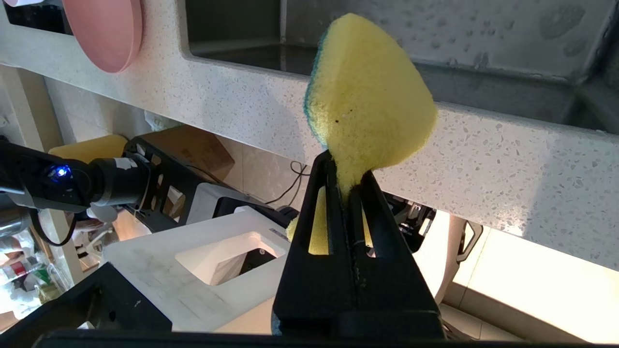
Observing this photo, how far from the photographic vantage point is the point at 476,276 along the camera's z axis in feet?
4.002

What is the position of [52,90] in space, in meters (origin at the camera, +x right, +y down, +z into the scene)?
(-2.330, -0.759, 2.790)

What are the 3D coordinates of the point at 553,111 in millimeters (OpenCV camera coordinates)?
(217, -56, 277)

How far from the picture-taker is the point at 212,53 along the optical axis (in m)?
0.457

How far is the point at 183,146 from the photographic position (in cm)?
159.6

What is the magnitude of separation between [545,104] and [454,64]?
0.168 m

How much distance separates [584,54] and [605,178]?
224 millimetres

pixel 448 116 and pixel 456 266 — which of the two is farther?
pixel 456 266

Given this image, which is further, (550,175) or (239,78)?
(239,78)

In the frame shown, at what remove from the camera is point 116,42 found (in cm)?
49.6

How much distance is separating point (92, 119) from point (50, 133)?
2.684 feet

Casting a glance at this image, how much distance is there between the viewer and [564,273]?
3.489 ft

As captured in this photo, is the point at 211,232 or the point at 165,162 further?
the point at 165,162

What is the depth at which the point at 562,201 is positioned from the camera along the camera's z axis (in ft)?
0.819

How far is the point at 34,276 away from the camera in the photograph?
4.462 feet

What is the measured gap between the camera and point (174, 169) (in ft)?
1.885

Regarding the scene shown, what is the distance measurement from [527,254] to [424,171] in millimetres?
1084
